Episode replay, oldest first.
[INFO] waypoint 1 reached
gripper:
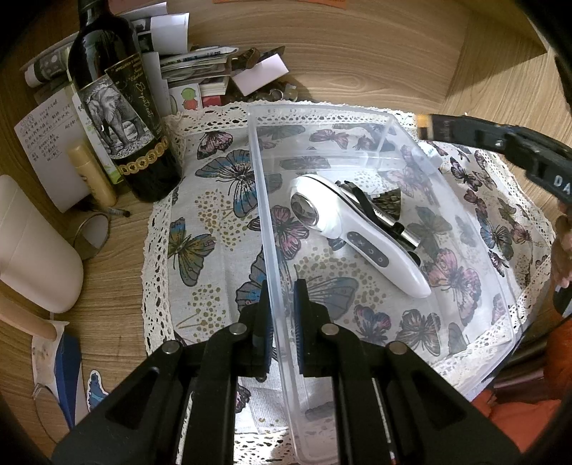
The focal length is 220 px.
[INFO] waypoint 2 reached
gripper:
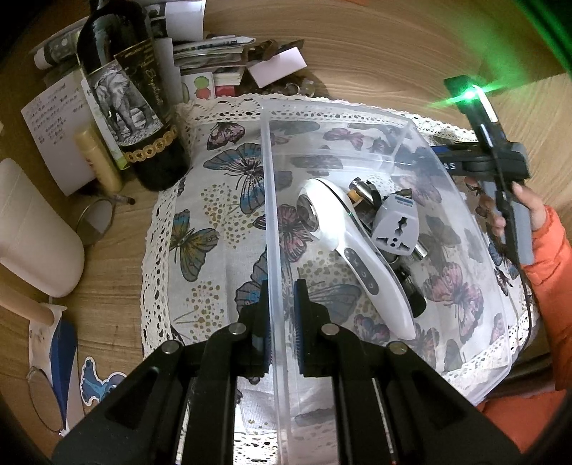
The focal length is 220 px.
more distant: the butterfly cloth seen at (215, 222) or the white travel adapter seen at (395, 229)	butterfly cloth
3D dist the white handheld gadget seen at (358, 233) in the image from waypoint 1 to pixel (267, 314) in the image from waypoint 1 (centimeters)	10.6
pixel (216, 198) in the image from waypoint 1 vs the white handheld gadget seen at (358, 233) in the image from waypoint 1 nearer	white handheld gadget seen at (358, 233) in the image from waypoint 1
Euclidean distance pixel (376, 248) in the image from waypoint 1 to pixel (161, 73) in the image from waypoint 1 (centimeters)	27.1
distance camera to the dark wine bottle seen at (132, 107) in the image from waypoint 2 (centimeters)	13.1
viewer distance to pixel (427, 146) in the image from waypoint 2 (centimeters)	16.6
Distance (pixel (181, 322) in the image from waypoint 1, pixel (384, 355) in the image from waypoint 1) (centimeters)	14.6
